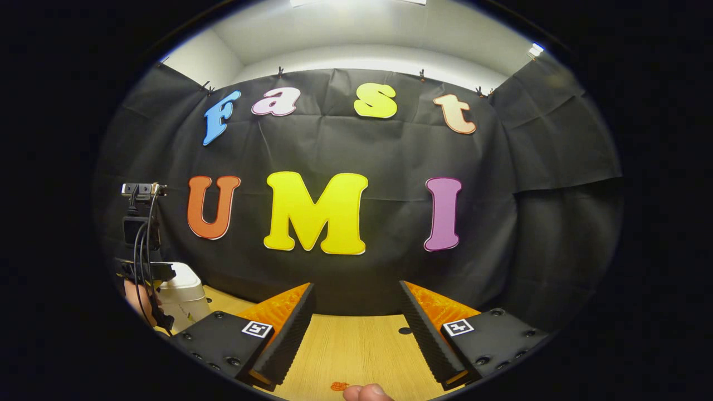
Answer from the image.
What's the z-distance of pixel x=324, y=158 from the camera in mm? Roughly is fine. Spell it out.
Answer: Six hundred twenty-four millimetres.
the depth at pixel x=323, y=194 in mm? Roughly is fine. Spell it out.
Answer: Six hundred six millimetres.
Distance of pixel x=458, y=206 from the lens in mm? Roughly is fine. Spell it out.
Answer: Six hundred thirty-five millimetres.
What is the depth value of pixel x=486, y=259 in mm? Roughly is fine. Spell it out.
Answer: Six hundred twenty-one millimetres.
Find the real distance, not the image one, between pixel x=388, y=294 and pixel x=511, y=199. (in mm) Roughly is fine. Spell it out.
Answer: Seven hundred sixty millimetres.
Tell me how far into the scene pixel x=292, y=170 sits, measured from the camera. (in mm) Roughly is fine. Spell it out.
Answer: Six hundred fourteen millimetres.
